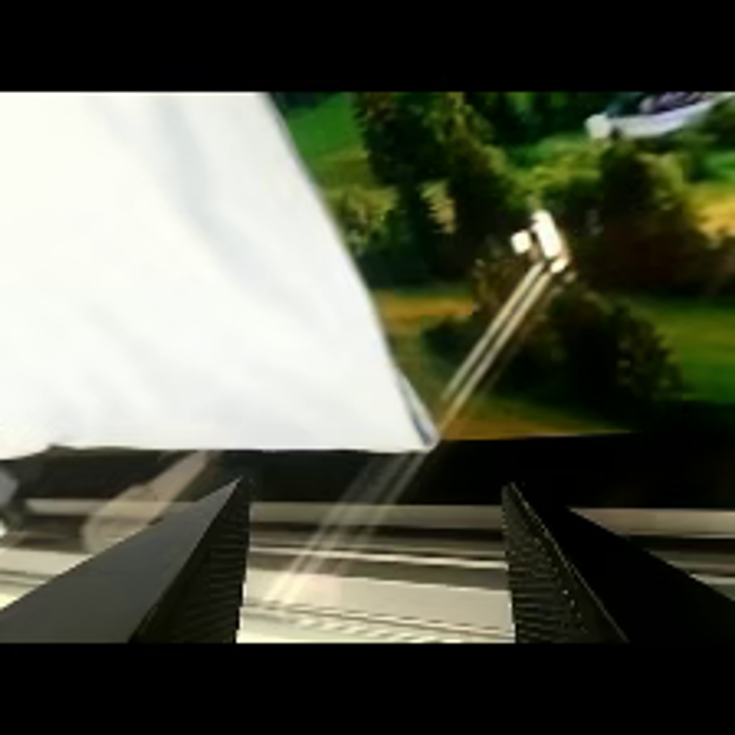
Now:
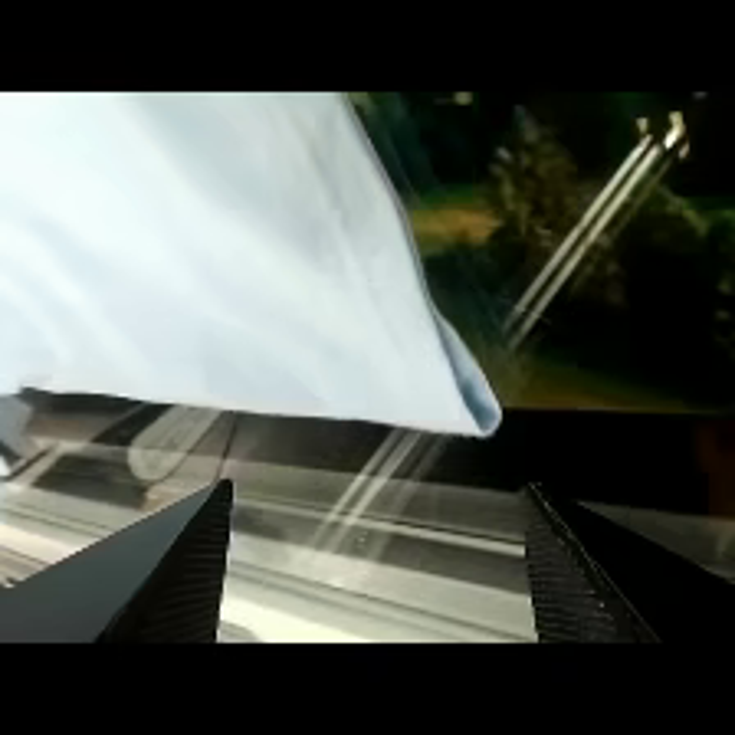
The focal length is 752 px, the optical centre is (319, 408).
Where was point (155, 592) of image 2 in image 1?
on the gripper
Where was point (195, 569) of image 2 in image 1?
on the gripper
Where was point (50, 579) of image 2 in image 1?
on the gripper
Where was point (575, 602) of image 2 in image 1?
on the gripper
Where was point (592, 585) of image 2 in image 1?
on the gripper
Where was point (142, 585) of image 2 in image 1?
on the gripper
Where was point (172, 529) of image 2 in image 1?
on the gripper
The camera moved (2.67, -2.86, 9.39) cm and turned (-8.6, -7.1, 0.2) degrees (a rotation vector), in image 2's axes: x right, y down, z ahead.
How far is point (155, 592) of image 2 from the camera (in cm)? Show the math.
In image 1: it moves with the camera, so can't triangulate
Depth ≈ 13.9 cm
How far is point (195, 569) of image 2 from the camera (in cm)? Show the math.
In image 1: it moves with the camera, so can't triangulate
Depth ≈ 15.8 cm
